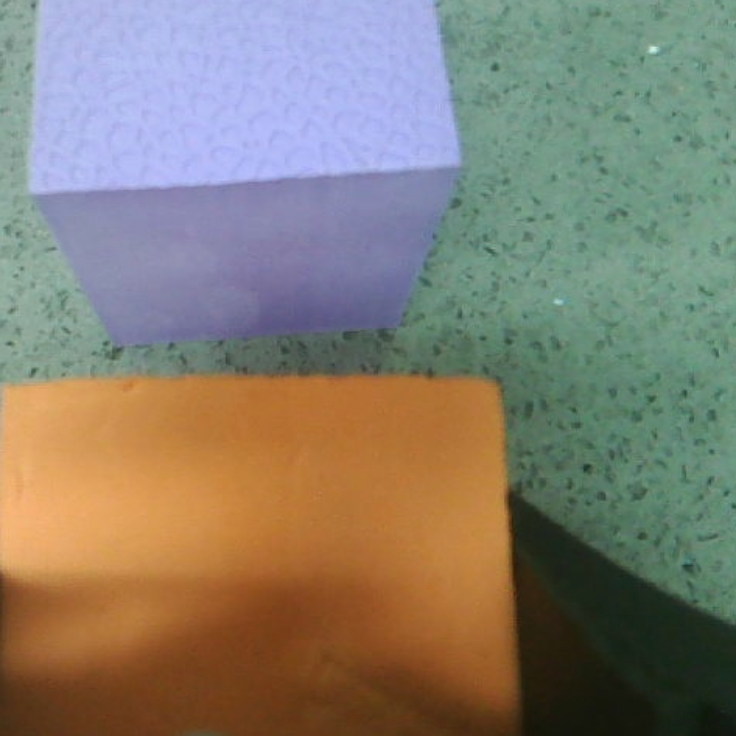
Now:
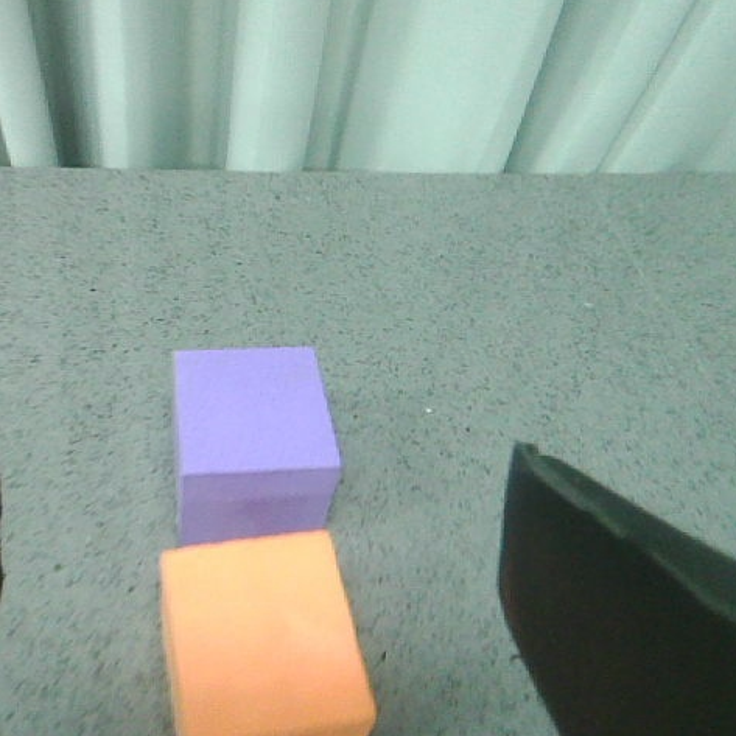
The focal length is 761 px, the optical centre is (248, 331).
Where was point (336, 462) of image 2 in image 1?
[449, 160]
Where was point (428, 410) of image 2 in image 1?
[654, 48]
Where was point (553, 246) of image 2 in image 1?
out of view
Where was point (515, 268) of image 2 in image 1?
out of view
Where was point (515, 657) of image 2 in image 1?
out of view
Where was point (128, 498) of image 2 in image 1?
[23, 240]
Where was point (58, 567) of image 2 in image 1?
out of view
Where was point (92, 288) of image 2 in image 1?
out of view
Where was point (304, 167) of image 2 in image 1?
out of view
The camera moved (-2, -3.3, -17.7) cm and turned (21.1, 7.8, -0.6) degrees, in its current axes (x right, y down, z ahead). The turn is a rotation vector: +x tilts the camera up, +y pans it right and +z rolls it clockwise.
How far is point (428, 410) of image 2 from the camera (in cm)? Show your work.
In image 1: (654, 48)
Lens distortion: small
With the camera's turn undone = (654, 48) rotated by (-21.1, -7.8, 0.6) degrees = (510, 351)
Parallax in x = 510 − 428 = 82 px
Pixels from centre = 510 − 248 = 262 px
Depth = (focal length × move right − pixels from centre × move ahead) ÷ parallax = (761 × (-2) − 262 × (-17.7)) ÷ 82 = (-1522 − (-4637.4)) ÷ 82 = 3115.4 ÷ 82 = 38.0 cm
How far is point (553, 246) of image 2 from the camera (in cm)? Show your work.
In image 1: out of view, so can't triangulate
Estimated depth ≈ 47.6 cm
